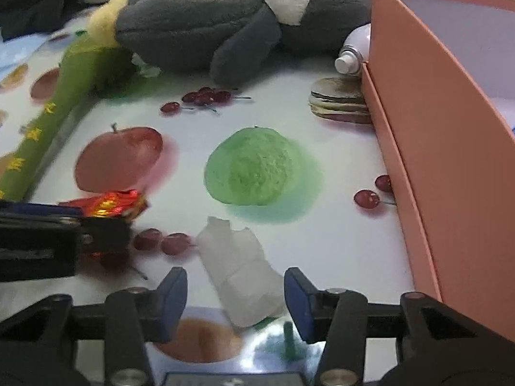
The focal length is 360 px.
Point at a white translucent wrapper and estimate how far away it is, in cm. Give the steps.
Pixel: (238, 272)
Endpoints: (210, 281), (265, 256)
Size in the image = √((265 - 210)² + (281 - 256)²) = 60 px
True size ≈ 3.5 cm
Depth = focal length × true size / size in the image = 360 × 3.5 / 60 = 21.0 cm
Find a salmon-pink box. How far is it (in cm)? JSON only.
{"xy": [446, 133], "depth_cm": 15.2}
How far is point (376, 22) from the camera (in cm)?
26.7
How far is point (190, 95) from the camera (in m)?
0.360
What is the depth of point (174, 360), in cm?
17.7
